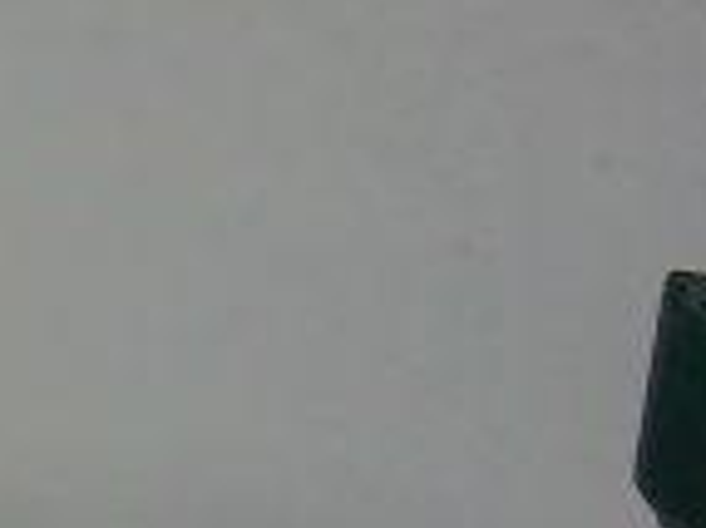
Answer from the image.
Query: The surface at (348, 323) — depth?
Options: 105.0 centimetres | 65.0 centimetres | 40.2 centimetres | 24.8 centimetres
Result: 24.8 centimetres
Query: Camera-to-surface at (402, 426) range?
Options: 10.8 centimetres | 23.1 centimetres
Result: 23.1 centimetres
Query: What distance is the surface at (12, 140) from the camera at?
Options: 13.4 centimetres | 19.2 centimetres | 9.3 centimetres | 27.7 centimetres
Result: 27.7 centimetres
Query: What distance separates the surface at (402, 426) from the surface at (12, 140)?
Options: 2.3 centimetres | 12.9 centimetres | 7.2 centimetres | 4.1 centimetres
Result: 12.9 centimetres
